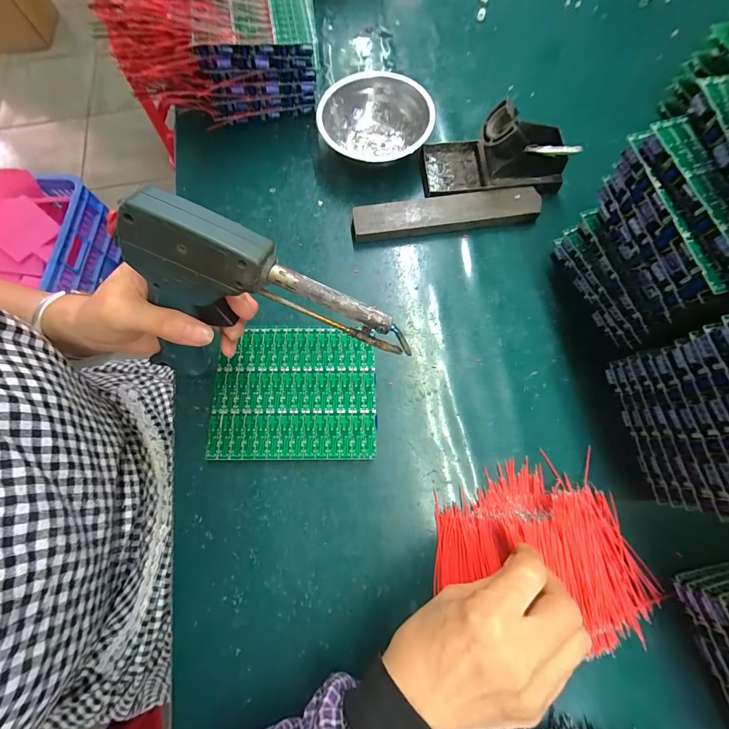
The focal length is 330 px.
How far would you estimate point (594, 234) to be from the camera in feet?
1.015

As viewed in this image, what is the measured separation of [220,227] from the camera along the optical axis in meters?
0.191

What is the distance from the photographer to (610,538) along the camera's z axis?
28.1 centimetres

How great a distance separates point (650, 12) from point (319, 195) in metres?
0.570

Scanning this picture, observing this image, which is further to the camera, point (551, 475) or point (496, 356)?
point (496, 356)

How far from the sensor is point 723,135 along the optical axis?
0.676 feet

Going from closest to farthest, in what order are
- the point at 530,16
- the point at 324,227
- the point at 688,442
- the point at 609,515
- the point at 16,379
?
the point at 16,379 → the point at 688,442 → the point at 609,515 → the point at 324,227 → the point at 530,16

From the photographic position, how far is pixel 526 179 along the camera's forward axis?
1.198ft

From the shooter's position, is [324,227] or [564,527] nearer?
[564,527]

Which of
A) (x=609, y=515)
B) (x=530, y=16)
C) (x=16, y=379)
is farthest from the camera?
(x=530, y=16)

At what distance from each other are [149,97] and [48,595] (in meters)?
0.498

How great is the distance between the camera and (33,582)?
6.67 inches

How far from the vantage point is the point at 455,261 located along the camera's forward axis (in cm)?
36.2

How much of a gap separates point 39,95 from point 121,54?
5.602 feet

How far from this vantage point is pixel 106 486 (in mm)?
237

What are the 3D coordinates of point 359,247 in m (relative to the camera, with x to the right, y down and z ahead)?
(-0.005, -0.130, 0.370)

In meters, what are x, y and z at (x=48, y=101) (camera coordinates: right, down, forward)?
(-1.335, -1.112, 1.410)

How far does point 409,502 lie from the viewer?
296 millimetres

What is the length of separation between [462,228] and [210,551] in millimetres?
397

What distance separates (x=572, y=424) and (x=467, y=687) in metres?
0.226

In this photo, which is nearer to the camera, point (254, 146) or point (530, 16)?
point (254, 146)

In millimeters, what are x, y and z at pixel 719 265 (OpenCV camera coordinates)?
(223, -62, 209)

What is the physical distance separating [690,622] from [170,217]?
476mm
